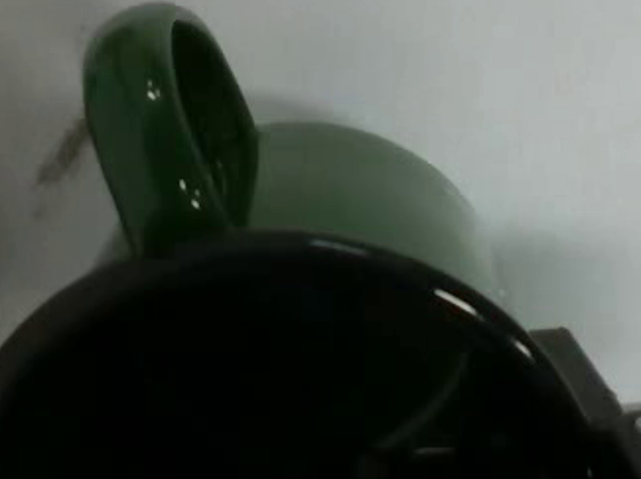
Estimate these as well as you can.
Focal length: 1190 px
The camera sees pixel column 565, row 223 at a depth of 25.4cm.
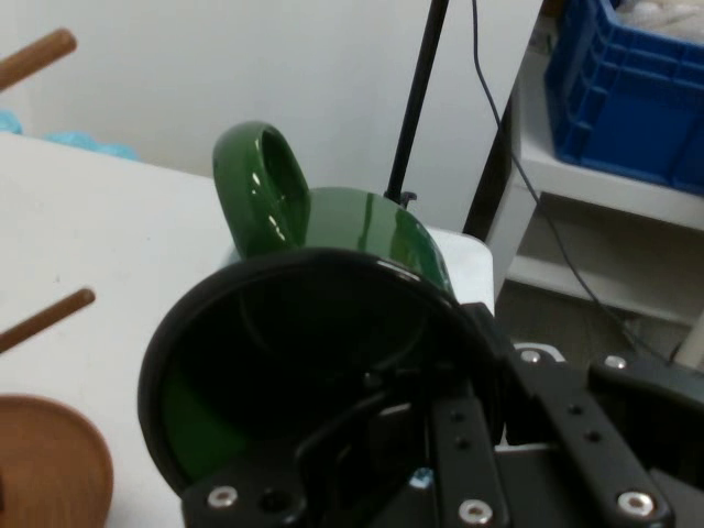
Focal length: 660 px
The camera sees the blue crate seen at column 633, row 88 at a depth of 99.9cm.
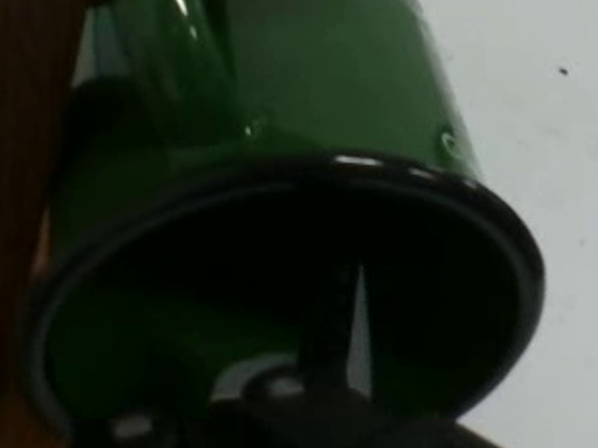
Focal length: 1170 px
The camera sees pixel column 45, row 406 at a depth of 20.7cm.
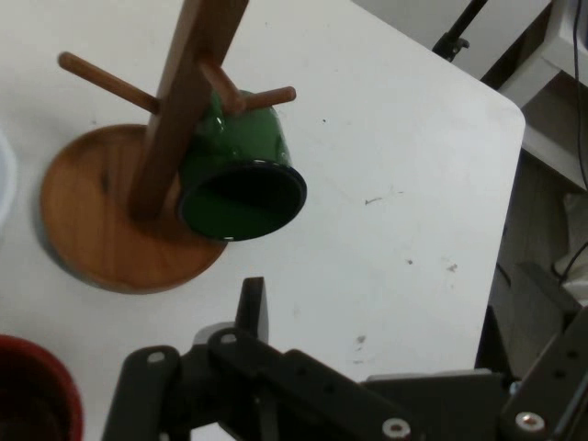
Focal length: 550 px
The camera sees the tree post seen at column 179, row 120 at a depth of 33.1cm.
